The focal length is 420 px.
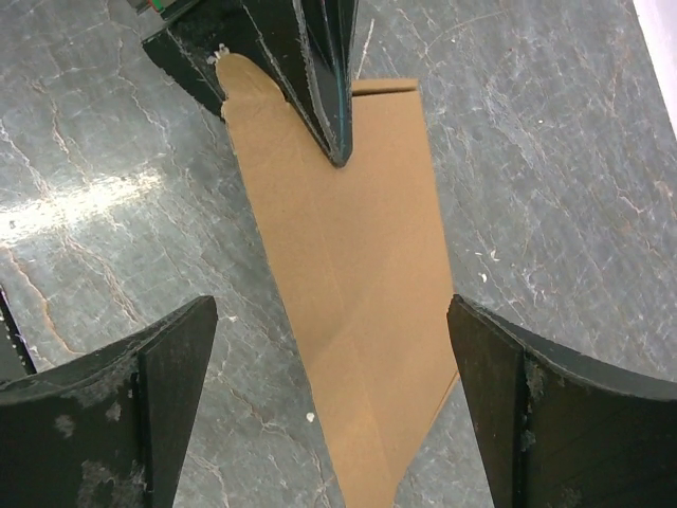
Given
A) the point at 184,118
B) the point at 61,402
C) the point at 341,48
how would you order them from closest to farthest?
the point at 61,402 < the point at 341,48 < the point at 184,118

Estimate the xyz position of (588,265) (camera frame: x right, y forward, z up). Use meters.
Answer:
(0.271, 0.441, -0.011)

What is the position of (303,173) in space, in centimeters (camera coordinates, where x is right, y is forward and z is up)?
(-1.3, 16.4, 3.2)

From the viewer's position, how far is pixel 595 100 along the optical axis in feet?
1.52

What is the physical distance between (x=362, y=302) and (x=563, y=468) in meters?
0.14

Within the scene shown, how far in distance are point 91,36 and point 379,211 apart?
0.24 metres

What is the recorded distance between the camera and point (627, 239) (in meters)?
0.47

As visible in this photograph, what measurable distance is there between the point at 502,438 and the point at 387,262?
13.3 cm

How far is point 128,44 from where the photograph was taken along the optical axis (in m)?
0.29

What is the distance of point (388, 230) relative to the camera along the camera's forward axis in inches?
8.99

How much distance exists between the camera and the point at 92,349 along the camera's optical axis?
27.1cm

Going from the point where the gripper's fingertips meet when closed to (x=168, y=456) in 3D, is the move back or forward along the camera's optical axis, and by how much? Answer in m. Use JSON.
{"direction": "back", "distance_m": 0.042}

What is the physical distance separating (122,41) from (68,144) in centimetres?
8.4

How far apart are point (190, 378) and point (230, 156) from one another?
0.22 meters

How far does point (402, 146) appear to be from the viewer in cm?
23.5

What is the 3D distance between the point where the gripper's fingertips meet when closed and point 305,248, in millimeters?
31

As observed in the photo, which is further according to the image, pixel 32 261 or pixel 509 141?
pixel 509 141

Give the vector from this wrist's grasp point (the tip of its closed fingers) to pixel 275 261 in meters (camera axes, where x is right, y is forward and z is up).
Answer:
(-0.021, 0.009, 0.015)

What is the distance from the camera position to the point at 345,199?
0.19 m

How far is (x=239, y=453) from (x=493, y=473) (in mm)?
236

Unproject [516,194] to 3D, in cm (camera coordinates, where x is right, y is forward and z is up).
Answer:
(18.0, 41.2, 6.0)

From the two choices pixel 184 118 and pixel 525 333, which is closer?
pixel 525 333

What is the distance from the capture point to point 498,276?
0.40 meters

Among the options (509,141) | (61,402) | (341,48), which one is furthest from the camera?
(509,141)

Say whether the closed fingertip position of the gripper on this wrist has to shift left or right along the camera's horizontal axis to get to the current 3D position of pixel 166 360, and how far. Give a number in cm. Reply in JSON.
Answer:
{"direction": "left", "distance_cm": 4.2}

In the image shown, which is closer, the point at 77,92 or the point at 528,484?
the point at 528,484

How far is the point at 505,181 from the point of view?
1.335 feet
